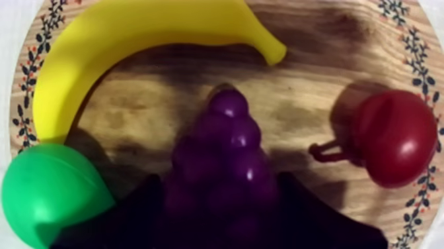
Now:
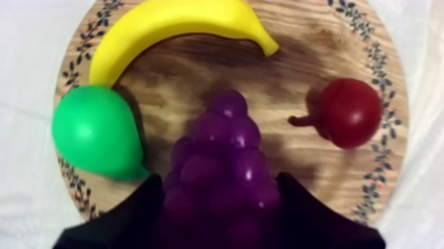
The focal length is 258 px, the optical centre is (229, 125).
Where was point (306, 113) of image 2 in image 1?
[332, 137]
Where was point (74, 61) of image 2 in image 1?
[22, 104]
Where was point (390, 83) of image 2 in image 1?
[434, 82]
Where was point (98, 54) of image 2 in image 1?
[37, 100]
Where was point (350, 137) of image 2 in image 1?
[400, 177]
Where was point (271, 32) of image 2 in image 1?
[272, 28]
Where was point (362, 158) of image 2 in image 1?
hidden
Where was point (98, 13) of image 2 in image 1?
[37, 36]
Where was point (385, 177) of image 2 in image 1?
[428, 200]
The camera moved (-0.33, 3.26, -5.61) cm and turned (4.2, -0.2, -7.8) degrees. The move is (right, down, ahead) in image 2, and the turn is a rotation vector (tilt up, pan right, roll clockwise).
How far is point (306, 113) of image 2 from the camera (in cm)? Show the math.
Same point in image 1: (332, 137)
Lens distortion: too large to triangulate
Estimated depth ≈ 18.7 cm
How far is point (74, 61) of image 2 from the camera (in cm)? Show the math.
Same point in image 1: (22, 104)
Lens distortion: too large to triangulate
Estimated depth ≈ 19.3 cm
